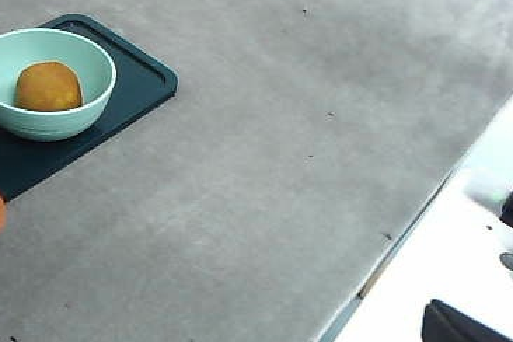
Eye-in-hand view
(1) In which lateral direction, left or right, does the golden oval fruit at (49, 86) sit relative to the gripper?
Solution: left
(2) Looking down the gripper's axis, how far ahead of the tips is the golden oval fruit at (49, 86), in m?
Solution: 0.428
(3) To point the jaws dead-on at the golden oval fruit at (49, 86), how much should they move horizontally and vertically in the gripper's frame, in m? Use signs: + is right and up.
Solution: [-0.121, -0.054]
